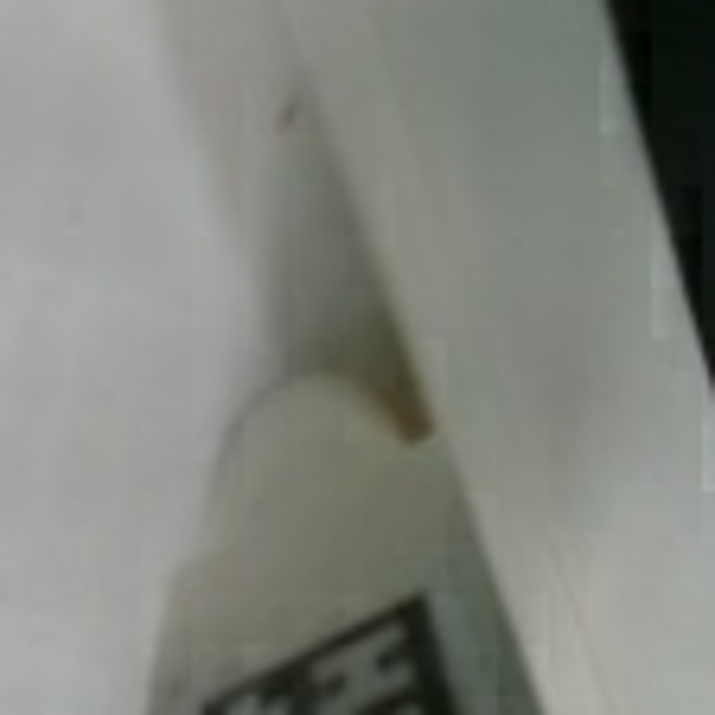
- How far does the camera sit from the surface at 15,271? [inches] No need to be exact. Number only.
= 5
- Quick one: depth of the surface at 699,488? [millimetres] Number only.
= 119
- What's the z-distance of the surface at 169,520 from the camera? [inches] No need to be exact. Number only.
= 5
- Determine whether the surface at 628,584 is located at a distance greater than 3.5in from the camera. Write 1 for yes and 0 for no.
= 1
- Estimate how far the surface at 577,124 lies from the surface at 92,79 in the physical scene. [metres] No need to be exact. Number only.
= 0.06
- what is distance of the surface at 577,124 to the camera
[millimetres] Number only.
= 112
